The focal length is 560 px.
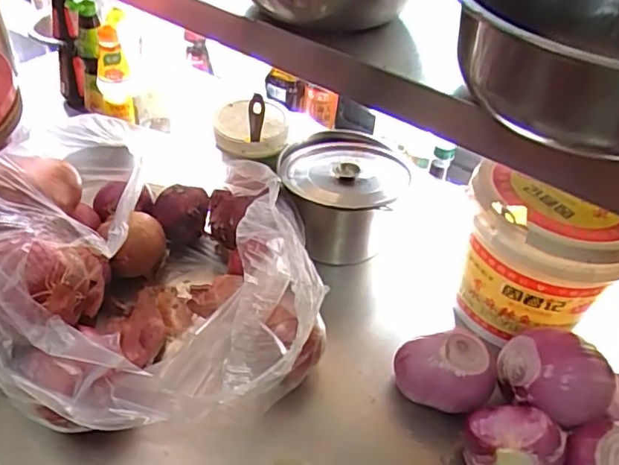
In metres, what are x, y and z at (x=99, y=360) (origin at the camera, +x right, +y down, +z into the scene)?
(-0.172, 0.104, 0.445)

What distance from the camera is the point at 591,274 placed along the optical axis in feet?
1.894

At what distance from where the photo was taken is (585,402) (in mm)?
561

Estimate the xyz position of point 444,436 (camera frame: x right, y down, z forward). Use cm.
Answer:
(14.0, 21.1, 59.0)

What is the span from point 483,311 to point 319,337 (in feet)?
0.685

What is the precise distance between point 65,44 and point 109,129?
40.9 centimetres

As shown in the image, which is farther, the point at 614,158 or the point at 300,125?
the point at 300,125

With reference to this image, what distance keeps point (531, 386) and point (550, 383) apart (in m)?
0.017

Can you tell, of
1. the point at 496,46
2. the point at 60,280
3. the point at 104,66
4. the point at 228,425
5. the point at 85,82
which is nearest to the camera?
the point at 496,46

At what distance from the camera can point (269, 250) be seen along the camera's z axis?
55.7 centimetres

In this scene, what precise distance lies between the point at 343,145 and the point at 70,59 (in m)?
0.490

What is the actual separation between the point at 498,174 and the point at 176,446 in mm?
448

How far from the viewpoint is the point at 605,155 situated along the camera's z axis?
0.447m

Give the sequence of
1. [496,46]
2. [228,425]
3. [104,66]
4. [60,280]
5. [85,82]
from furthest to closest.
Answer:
[85,82]
[104,66]
[228,425]
[60,280]
[496,46]

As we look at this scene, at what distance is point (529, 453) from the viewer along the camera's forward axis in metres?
0.507

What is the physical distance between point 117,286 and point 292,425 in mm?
265

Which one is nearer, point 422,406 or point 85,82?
point 422,406

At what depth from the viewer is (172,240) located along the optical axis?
738mm

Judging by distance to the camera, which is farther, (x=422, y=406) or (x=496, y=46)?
(x=422, y=406)

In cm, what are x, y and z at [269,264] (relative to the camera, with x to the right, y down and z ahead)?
(-4.0, 3.2, 55.5)

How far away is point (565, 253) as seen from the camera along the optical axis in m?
0.576

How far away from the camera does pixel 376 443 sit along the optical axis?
58.0 centimetres

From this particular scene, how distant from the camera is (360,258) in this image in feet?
2.399
